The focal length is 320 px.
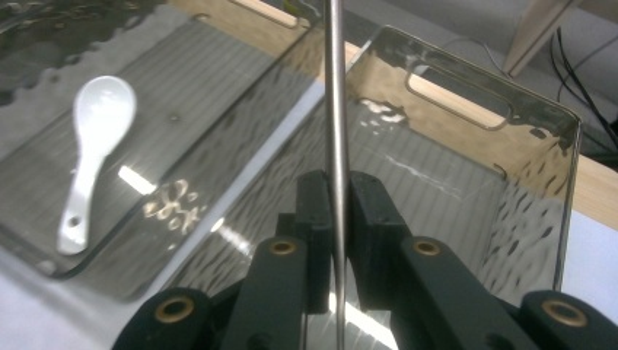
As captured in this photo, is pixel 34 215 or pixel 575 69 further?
pixel 575 69

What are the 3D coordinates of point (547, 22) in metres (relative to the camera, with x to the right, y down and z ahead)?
(0.933, -0.596, 1.229)

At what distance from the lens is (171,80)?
28.5 cm

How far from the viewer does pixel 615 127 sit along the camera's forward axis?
1.105 meters

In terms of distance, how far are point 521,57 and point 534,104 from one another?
4.587 feet

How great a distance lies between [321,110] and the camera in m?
0.209

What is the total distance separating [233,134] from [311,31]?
10.3 cm

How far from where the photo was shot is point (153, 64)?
0.957 ft

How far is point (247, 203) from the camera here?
0.164m

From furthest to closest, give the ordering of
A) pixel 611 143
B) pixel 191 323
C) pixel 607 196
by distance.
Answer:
pixel 611 143, pixel 607 196, pixel 191 323

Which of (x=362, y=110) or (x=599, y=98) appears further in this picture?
(x=599, y=98)

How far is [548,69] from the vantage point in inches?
54.74

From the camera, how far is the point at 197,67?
0.978 feet

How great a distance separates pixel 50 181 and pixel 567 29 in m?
2.016

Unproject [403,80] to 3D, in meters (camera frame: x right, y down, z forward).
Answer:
(0.081, -0.080, 0.270)

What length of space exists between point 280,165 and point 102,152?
0.138 meters

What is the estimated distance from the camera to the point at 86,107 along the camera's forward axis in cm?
23.8
